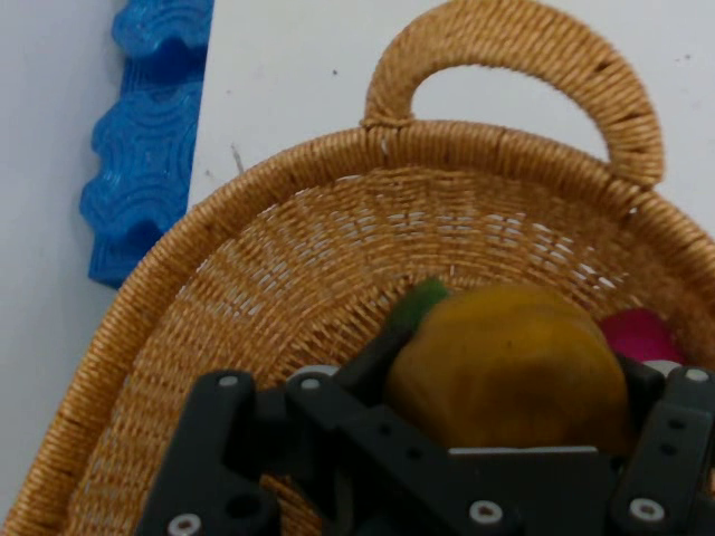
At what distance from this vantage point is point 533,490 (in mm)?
111

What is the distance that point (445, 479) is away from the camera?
0.338 feet

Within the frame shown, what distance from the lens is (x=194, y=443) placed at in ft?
0.393

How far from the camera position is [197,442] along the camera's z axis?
0.395ft

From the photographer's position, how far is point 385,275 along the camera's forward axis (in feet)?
0.799

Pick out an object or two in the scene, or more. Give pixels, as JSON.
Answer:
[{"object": "yellow-orange vegetable", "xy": [508, 363]}, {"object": "wicker basket", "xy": [278, 256]}]
